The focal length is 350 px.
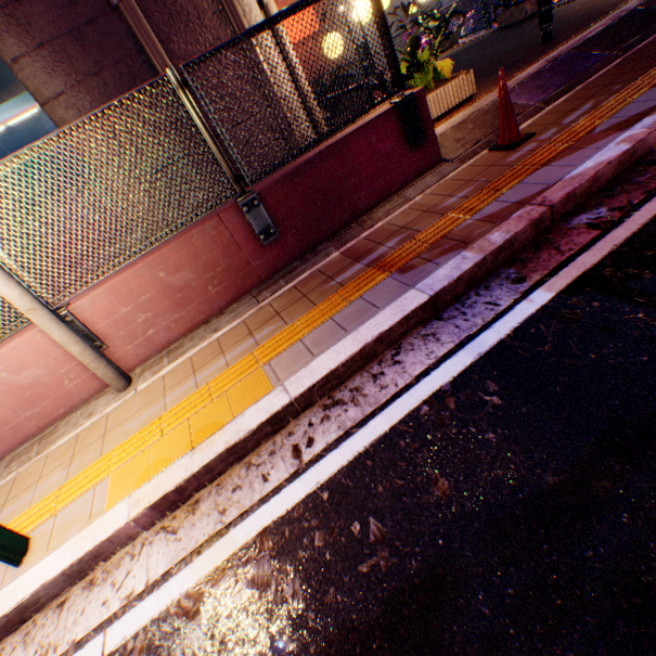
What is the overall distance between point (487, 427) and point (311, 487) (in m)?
1.14

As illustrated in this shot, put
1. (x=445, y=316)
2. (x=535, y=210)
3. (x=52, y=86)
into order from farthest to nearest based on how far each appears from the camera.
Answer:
(x=52, y=86) → (x=535, y=210) → (x=445, y=316)

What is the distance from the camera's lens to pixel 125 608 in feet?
7.19

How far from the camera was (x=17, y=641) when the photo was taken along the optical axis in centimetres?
234

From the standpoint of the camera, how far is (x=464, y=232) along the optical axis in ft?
10.8

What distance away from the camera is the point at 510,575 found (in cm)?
151

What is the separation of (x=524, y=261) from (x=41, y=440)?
205 inches

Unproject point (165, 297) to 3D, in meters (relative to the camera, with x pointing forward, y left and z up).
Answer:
(3.97, 1.86, 0.35)

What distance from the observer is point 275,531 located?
2129 mm

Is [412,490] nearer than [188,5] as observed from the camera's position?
Yes

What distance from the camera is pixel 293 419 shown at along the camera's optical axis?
8.86 feet

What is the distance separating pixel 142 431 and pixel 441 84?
7.27 metres

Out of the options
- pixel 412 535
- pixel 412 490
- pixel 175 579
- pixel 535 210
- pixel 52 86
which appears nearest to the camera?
pixel 412 535

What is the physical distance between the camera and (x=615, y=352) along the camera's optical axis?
2025mm

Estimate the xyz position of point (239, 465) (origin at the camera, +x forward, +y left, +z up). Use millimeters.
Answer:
(2625, 668, -1029)

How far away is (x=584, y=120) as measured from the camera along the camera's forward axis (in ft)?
12.9

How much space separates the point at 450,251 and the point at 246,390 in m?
2.20

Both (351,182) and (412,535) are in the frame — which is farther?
(351,182)

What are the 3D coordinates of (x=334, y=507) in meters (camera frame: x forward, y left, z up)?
(2.08, -0.04, -1.06)

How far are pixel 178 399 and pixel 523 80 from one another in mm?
6756

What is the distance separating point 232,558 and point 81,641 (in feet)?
3.48

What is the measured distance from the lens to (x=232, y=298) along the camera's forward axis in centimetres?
430
